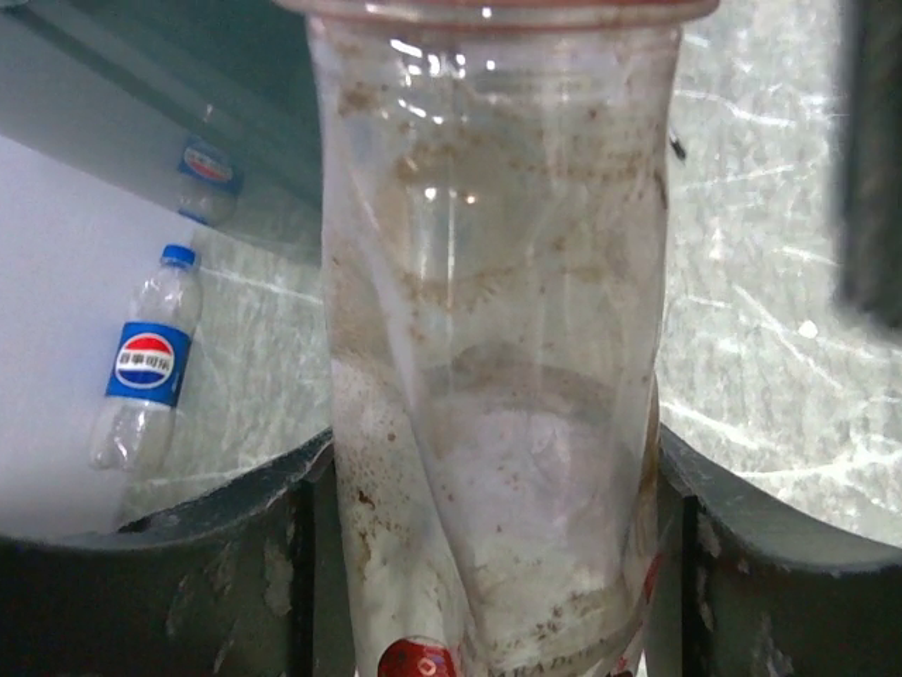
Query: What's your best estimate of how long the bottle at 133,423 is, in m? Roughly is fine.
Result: About 0.23 meters.
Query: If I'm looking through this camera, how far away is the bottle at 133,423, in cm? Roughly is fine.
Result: About 59 centimeters.
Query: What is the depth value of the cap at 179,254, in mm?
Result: About 635 millimeters.
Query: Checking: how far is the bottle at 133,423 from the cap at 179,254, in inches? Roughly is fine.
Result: About 7 inches.
